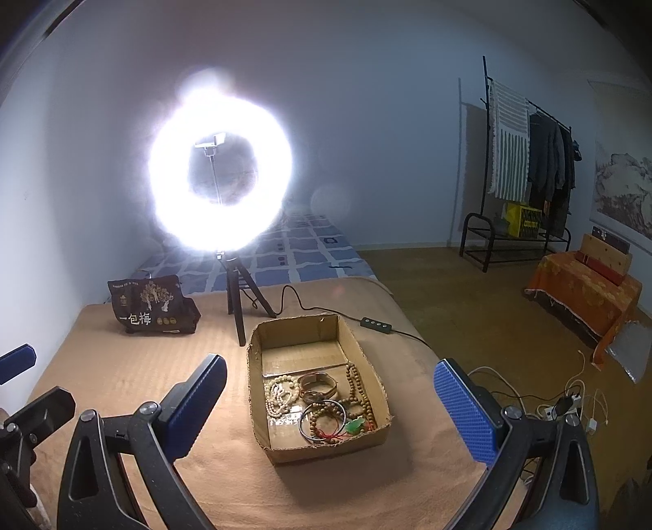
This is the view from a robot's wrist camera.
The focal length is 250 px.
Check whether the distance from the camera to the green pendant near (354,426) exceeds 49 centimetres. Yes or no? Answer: no
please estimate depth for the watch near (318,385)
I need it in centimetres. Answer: 39.6
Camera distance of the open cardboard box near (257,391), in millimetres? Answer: 346
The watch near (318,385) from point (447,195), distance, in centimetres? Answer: 200.3
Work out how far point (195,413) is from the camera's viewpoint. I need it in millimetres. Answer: 77
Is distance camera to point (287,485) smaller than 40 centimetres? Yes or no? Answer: yes
